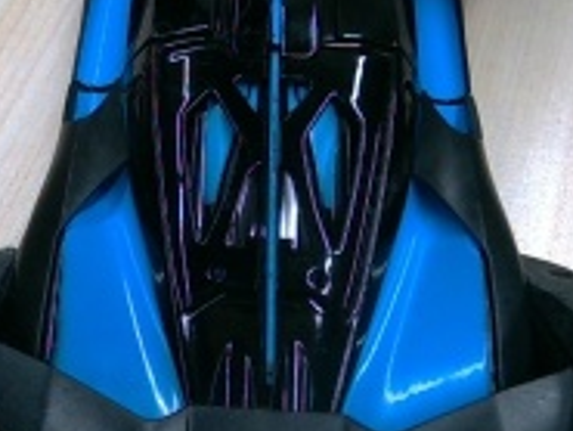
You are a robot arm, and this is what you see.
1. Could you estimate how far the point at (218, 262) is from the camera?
The camera is 3.0 inches from the point at (218, 262).
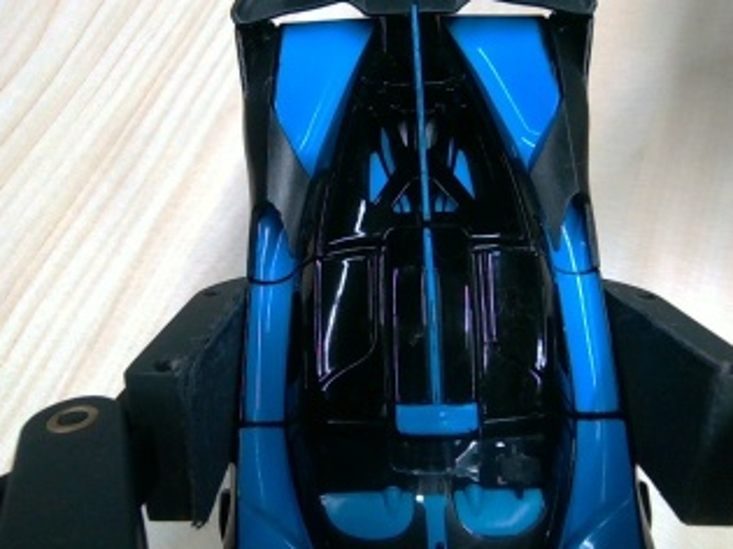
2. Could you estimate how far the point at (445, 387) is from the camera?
The camera is 3.0 inches from the point at (445, 387).
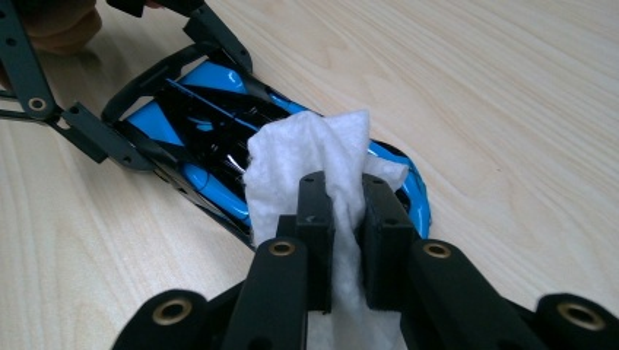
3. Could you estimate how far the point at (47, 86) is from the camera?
The camera is 4.8 inches from the point at (47, 86).
